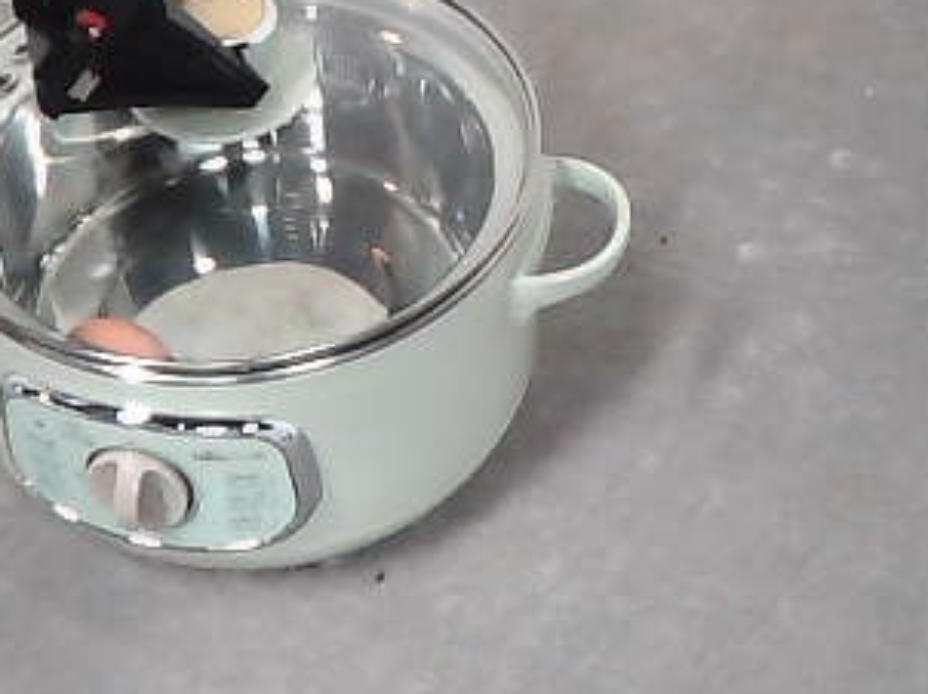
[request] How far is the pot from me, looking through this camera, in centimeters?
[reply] Roughly 64.5 cm.
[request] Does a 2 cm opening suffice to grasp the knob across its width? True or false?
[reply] False.
